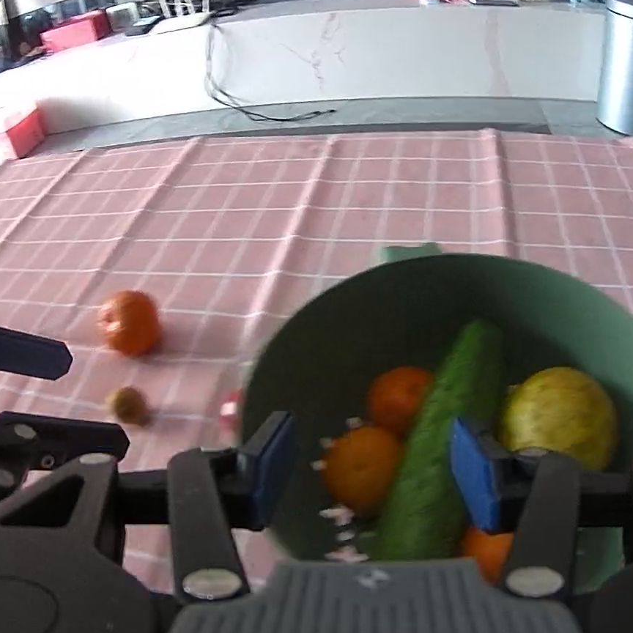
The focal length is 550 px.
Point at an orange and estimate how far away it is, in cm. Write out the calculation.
Location: (365, 458)
Edge pixels: (343, 505), (376, 426)
Apparent span = sqrt((376 - 343)^2 + (505 - 426)^2) = 86 px
Actual span ≈ 4.2 cm
Depth = focal length * actual span / apparent span = 550 * 4.2 / 86 = 26.9 cm
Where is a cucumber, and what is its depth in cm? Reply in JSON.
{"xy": [426, 517], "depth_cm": 21.6}
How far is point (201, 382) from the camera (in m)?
0.35
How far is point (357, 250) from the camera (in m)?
0.44
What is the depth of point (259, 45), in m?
1.61
